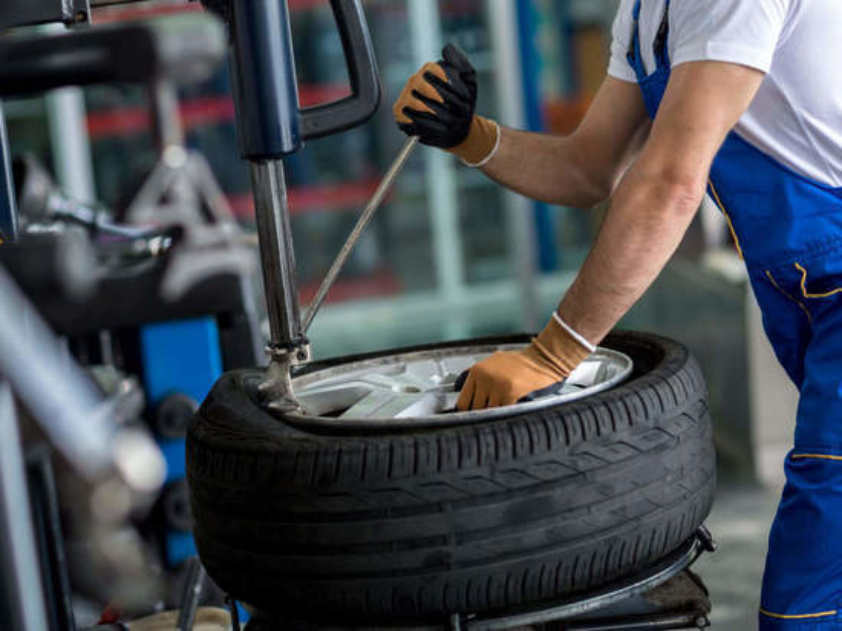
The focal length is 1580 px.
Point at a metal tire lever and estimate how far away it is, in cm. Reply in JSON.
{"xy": [358, 230], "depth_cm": 199.4}
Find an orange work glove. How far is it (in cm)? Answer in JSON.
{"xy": [524, 368], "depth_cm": 186.1}
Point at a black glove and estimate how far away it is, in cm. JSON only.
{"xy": [444, 107], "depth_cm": 228.0}
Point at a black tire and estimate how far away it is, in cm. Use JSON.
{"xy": [453, 498], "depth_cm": 161.5}
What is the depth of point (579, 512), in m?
1.65
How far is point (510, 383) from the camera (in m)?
1.83
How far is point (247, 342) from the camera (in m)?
2.94
